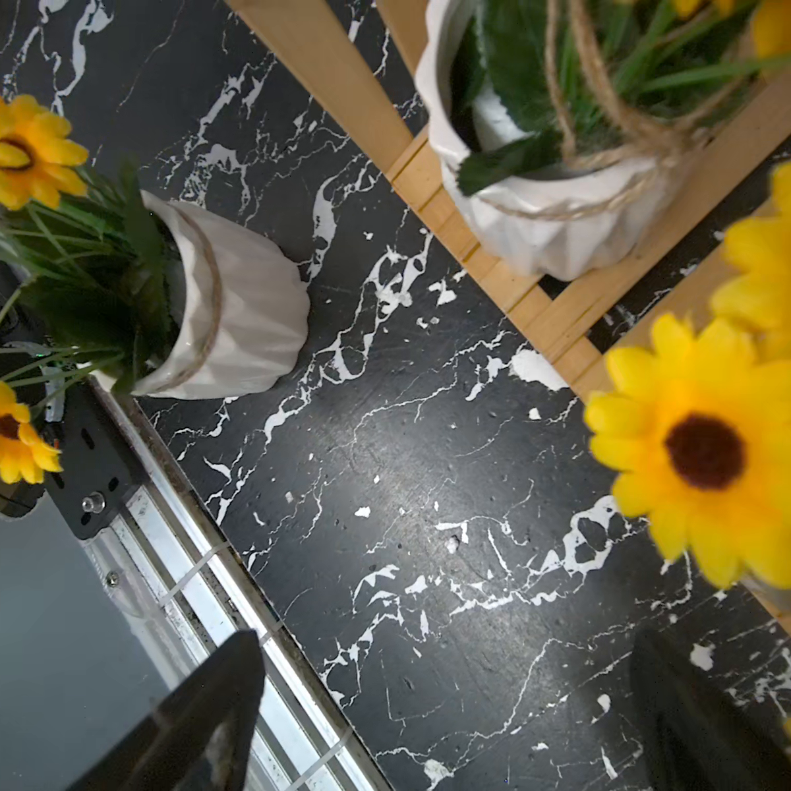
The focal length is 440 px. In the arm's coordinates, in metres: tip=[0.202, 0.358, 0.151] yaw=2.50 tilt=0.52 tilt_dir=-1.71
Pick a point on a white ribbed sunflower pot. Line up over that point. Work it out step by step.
White ribbed sunflower pot: at (564, 248)
Spot straight below the gripper: (519, 502)
Error right in the image ≈ 0.021 m
Error up in the image ≈ 0.098 m
Image right, in the arm's axes = (cos(yaw), sin(yaw)) = (cos(2.50), sin(2.50)) = (-0.801, 0.598)
Image up, in the arm's axes = (-sin(yaw), cos(yaw)) = (-0.598, -0.801)
Move = error right · image right + error up · image up = 0.021 · (-0.801, 0.598) + 0.098 · (-0.598, -0.801) = (-0.075, -0.066) m
New position = tip + move = (0.202, 0.358) + (-0.075, -0.066) = (0.127, 0.292) m
Distance to move = √((-0.075)² + (-0.066)²) = 0.100 m
Lined up to begin with (within 0.02 m)? 0.100 ≥ 0.02, so no
